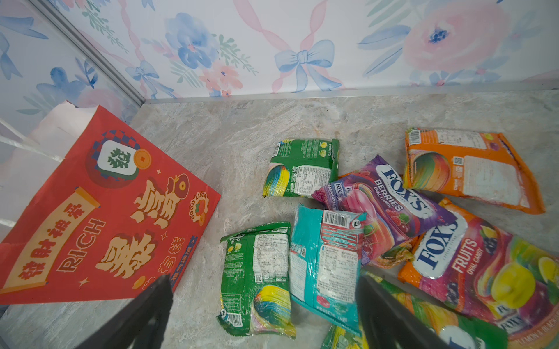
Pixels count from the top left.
Input: width of the teal packet at (327, 238)?
Output: 10.4 cm.
Input: Tell me the distance from the camera to the teal packet at (327, 238).
Output: 27.6 cm.
